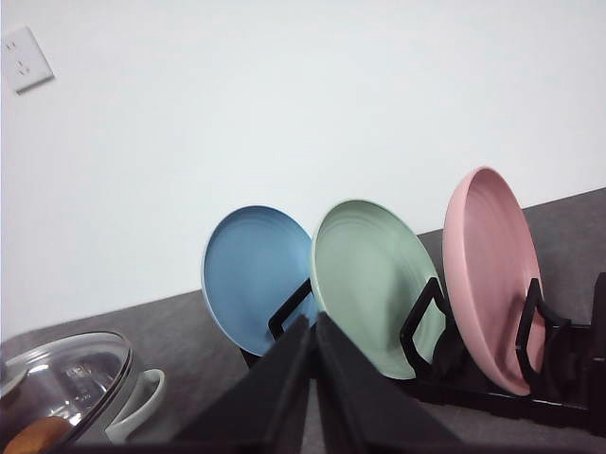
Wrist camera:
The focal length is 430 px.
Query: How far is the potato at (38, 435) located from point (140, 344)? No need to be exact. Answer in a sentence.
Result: The straight-line distance between the potato at (38, 435) and point (140, 344) is 34 cm.
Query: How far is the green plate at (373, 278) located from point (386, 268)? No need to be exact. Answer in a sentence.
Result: The straight-line distance between the green plate at (373, 278) and point (386, 268) is 3 cm.
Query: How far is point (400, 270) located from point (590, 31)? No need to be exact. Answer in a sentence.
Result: The straight-line distance between point (400, 270) and point (590, 31) is 46 cm.
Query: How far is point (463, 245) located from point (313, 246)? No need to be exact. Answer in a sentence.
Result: The straight-line distance between point (463, 245) and point (313, 246) is 15 cm.
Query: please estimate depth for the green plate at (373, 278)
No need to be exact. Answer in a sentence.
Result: The depth of the green plate at (373, 278) is 49 cm.
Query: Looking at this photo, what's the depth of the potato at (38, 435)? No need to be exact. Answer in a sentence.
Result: The z-distance from the camera to the potato at (38, 435) is 41 cm.
